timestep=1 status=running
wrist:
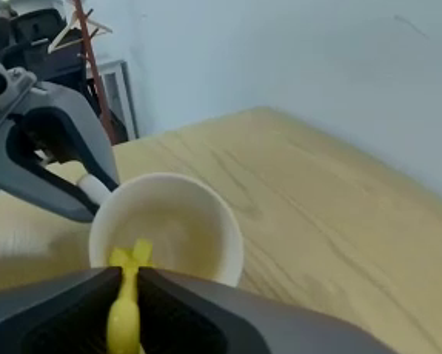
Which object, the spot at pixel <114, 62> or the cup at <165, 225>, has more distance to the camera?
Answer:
spot at pixel <114, 62>
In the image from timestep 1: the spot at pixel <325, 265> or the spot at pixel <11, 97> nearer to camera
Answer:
spot at pixel <11, 97>
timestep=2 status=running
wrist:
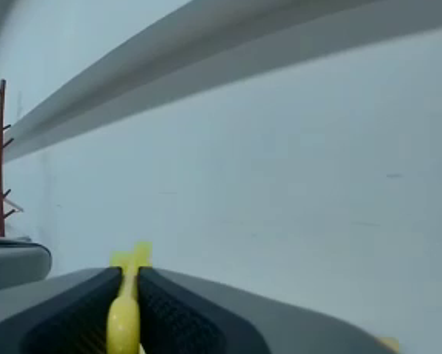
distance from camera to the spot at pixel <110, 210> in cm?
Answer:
79.9
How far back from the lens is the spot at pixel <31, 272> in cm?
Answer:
10.4
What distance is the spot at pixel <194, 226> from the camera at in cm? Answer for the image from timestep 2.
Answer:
65.0
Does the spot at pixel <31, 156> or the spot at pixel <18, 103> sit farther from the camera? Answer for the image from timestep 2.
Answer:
spot at pixel <31, 156>
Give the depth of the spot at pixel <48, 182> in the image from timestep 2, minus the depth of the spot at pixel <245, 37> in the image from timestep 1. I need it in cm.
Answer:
49.8
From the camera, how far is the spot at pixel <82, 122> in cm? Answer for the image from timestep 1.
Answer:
13.9
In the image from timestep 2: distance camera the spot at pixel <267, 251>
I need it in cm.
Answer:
57.2
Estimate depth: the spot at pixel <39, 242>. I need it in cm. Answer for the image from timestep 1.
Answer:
21.2
